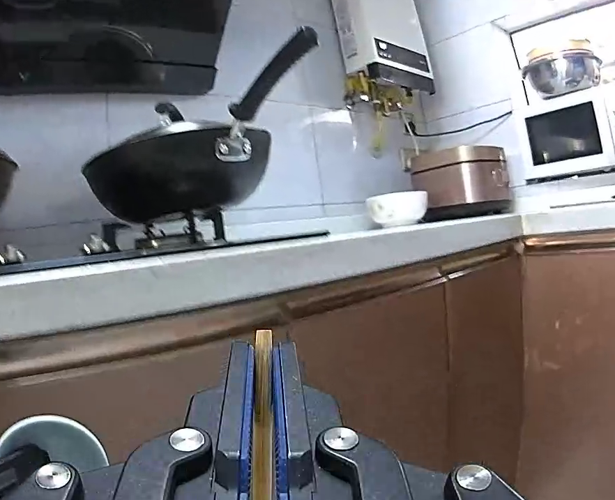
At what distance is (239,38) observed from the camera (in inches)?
42.96

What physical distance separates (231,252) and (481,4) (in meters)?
1.460

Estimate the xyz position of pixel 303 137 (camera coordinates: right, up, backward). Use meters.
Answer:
(-0.008, 0.322, -1.204)

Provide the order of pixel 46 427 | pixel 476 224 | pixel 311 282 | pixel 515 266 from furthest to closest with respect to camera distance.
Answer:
1. pixel 515 266
2. pixel 476 224
3. pixel 311 282
4. pixel 46 427

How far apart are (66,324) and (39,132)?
0.675 m

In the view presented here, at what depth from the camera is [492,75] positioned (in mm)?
1329

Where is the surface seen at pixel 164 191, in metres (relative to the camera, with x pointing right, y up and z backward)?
(-0.205, 0.085, -0.591)

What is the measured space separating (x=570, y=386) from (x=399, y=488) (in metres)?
0.887

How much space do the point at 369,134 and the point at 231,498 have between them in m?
1.390

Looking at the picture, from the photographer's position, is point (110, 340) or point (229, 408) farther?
point (110, 340)

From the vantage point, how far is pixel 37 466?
13.1cm

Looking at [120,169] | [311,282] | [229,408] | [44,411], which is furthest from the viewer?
[120,169]

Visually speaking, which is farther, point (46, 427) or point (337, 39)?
point (337, 39)

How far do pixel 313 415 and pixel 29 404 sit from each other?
29.2cm

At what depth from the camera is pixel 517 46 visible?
1259mm

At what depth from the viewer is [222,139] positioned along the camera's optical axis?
565mm

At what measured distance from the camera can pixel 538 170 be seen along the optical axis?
4.070 feet

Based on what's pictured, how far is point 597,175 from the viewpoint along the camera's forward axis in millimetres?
1089

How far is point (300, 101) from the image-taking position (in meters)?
1.206

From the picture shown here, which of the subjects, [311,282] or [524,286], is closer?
[311,282]

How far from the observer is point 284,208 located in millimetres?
1146

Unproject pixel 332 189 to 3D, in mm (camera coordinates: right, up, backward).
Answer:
(76, 178, -1258)

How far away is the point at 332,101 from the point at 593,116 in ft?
2.705
